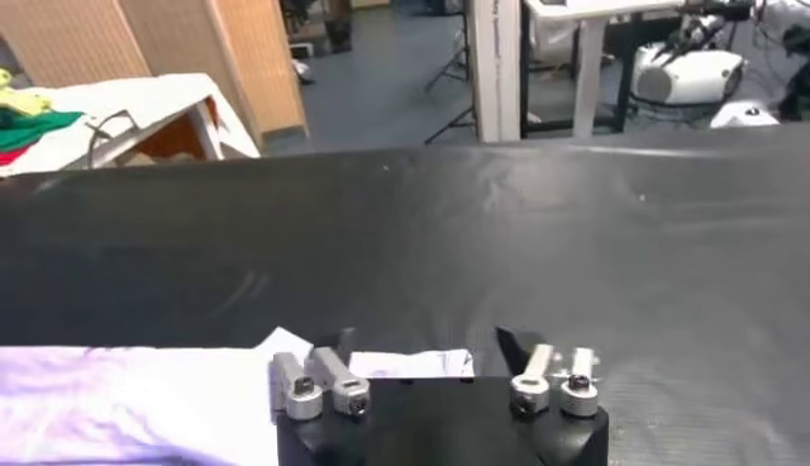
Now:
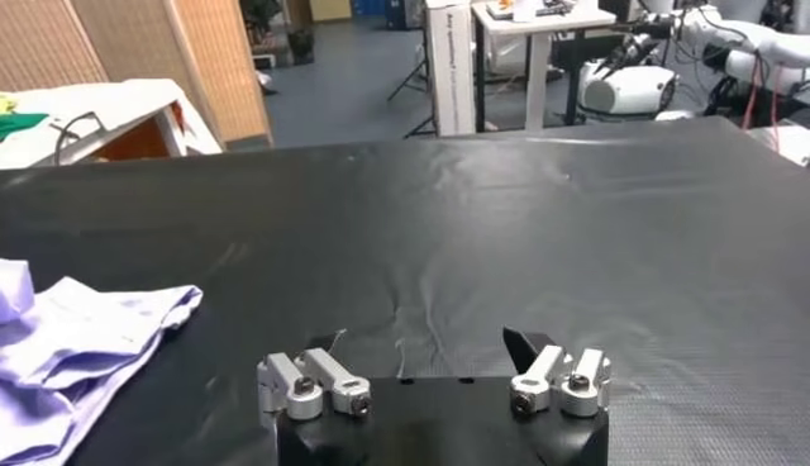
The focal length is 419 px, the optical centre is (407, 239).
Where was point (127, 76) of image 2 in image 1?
[165, 70]
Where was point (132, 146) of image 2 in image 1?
[168, 141]
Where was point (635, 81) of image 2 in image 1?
[697, 68]
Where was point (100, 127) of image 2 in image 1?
[133, 125]
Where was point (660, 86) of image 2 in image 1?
[725, 73]
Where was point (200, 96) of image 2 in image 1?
[237, 88]
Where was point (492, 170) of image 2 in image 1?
[550, 187]
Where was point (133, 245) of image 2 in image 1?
[148, 267]
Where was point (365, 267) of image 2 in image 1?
[400, 311]
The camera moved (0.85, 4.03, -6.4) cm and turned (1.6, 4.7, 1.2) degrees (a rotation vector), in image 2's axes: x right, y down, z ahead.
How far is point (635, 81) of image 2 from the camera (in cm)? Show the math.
In image 1: (697, 68)
Lens distortion: small
Without the rotation = (697, 68) rotated by (-1.6, -4.7, -1.2) degrees = (643, 84)
Parallax in x = 643 - 635 = 8 px, too small to triangulate
Depth ≈ 244.8 cm
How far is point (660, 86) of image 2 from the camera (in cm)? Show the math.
In image 1: (725, 73)
Lens distortion: small
Without the rotation = (725, 73) rotated by (-1.6, -4.7, -1.2) degrees = (668, 89)
Parallax in x = 668 - 660 = 8 px, too small to triangulate
Depth ≈ 245.8 cm
